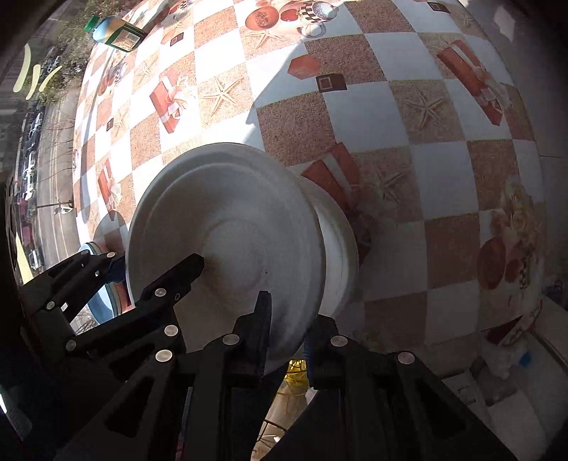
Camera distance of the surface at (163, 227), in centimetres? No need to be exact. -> 15 centimetres.
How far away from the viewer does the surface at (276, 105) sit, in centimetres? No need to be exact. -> 21 centimetres.
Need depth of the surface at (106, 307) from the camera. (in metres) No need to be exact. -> 0.31 metres.
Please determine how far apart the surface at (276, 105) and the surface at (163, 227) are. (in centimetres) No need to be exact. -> 17 centimetres.
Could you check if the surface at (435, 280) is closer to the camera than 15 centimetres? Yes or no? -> No.
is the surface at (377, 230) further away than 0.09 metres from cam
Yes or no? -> Yes.
